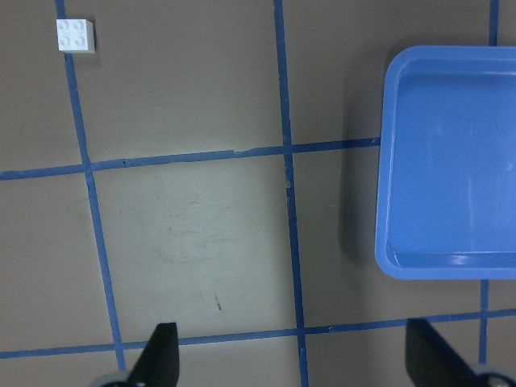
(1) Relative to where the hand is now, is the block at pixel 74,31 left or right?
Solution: left
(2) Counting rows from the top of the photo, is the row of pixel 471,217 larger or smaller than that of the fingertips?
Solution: smaller
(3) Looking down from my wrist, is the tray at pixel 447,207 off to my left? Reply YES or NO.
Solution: NO
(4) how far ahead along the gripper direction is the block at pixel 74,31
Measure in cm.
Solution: approx. 26.4 centimetres
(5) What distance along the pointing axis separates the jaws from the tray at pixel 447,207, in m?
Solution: approx. 0.302 metres
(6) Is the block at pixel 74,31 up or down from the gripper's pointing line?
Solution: up
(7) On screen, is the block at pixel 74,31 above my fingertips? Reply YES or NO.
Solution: YES
